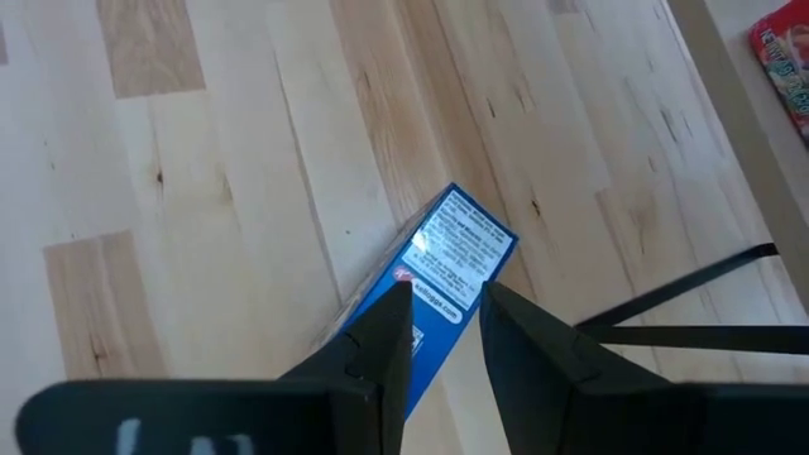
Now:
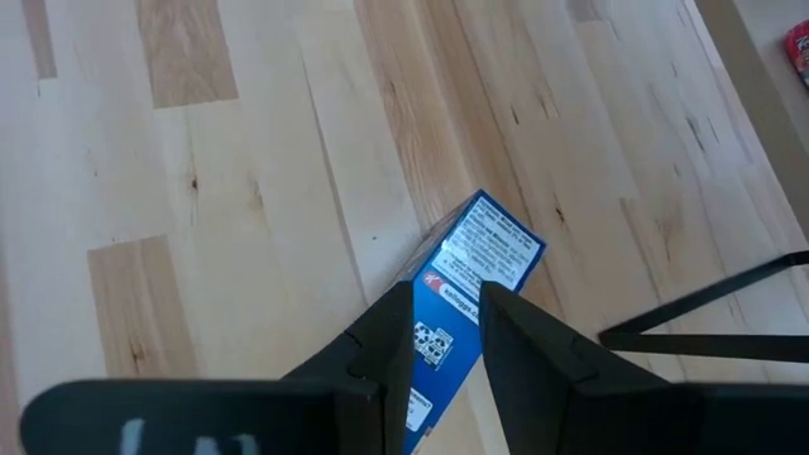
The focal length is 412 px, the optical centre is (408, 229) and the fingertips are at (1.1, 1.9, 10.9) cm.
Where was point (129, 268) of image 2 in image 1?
[90, 266]
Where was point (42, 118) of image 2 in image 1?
out of view
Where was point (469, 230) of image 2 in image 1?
[440, 224]
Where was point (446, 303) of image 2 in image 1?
[418, 298]
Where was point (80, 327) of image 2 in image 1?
[36, 328]
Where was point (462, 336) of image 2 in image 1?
[432, 332]
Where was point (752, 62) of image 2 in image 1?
[721, 61]
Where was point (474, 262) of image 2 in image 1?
[445, 256]
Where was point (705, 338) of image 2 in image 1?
[676, 330]
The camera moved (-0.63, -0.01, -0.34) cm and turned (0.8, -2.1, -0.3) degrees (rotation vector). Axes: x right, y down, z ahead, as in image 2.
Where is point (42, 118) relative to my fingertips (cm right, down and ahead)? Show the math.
Same point in image 1: out of view, so can't triangulate
Depth by eye: about 21.7 cm
Right of the camera: about -19.6 cm
Down from the camera: about -6.0 cm
From the fingertips = (right, down, depth) - fingertips = (-19.6, -6.0, 21.7) - (1.1, 1.9, 10.9) = (-20.7, -7.9, 10.8) cm
Between the fingers? no
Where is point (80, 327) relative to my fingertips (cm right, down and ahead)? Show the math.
Same point in image 1: (36, 328)
Lens distortion: small
With the camera's turn undone = (36, 328) rotated by (-0.8, 2.1, 0.3) degrees = (61, 329)
Parallax in x = 61 - 80 = -19 px
Pixels from centre = 61 - 408 = -347 px
Depth = (focal length * move right - pixels from centre * move ahead) / parallax = (412 * (-0.63) - (-347) * (-0.34)) / (-19) = (-259.56 - 117.98) / (-19) = -377.54 / (-19) = 19.9 cm
Right of the camera: about -16.2 cm
Down from the camera: about 4.8 cm
From the fingertips = (right, down, depth) - fingertips = (-16.2, 4.8, 19.9) - (1.1, 1.9, 10.9) = (-17.3, 2.9, 9.0) cm
Between the fingers? no
